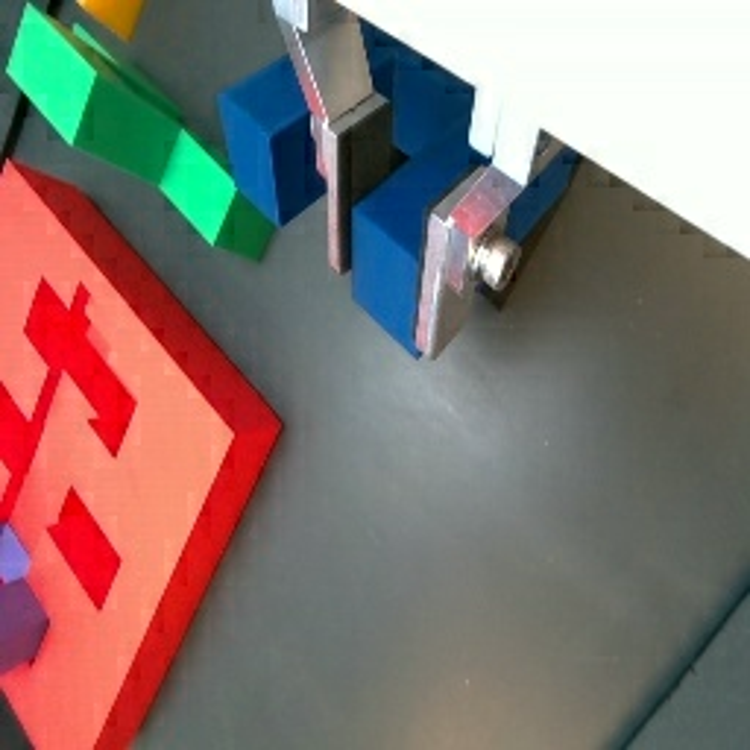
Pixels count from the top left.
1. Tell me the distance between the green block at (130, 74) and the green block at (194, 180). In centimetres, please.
About 8.6 cm.
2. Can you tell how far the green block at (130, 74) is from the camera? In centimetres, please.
About 29.4 cm.
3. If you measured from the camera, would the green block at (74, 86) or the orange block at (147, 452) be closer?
The green block.
